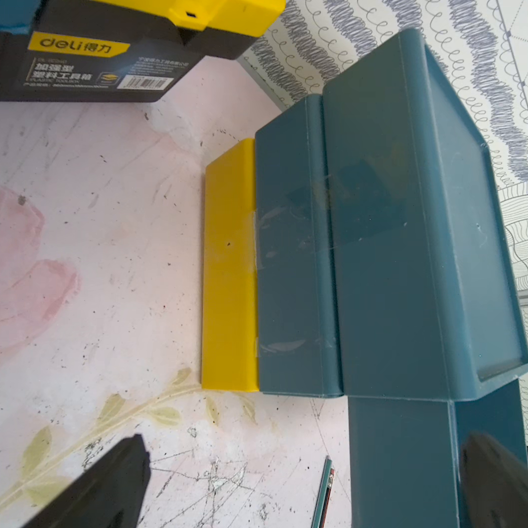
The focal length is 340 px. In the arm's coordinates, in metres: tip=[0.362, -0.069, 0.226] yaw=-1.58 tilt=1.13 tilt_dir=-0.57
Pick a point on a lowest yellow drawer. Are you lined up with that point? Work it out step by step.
Lowest yellow drawer: pixel (230, 312)
Where the gripper would land if lowered straight down: (71, 437)
Gap right in the image ≈ 0.077 m
Gap up in the image ≈ 0.086 m
Image right, in the arm's axes = (cos(yaw), sin(yaw)) = (cos(-1.58), sin(-1.58)) = (-0.009, -1.000)
Image up, in the arm's axes = (-sin(yaw), cos(yaw)) = (1.000, -0.009)
Move = gap right × image right + gap up × image up = 0.077 × (-0.009, -1.000) + 0.086 × (1.000, -0.009) = (0.085, -0.078) m
Target = tip + move = (0.362, -0.069) + (0.085, -0.078) = (0.447, -0.147) m
Length of the move = √(0.085² + (-0.078)²) = 0.115 m
Lined up (within 0.02 m)? 0.115 ≥ 0.02, so no
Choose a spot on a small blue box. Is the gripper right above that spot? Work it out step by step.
Small blue box: pixel (429, 314)
Where the gripper would land if lowered straight down: (71, 437)
Gap right in the image ≈ 0.085 m
Gap up in the image ≈ 0.055 m
Image right, in the arm's axes = (cos(yaw), sin(yaw)) = (cos(-1.58), sin(-1.58)) = (-0.009, -1.000)
Image up, in the arm's axes = (-sin(yaw), cos(yaw)) = (1.000, -0.009)
Move = gap right × image right + gap up × image up = 0.085 × (-0.009, -1.000) + 0.055 × (1.000, -0.009) = (0.054, -0.085) m
Target = tip + move = (0.362, -0.069) + (0.054, -0.085) = (0.416, -0.154) m
Length of the move = √(0.054² + (-0.085)²) = 0.101 m
Lined up (within 0.02 m)? 0.101 ≥ 0.02, so no
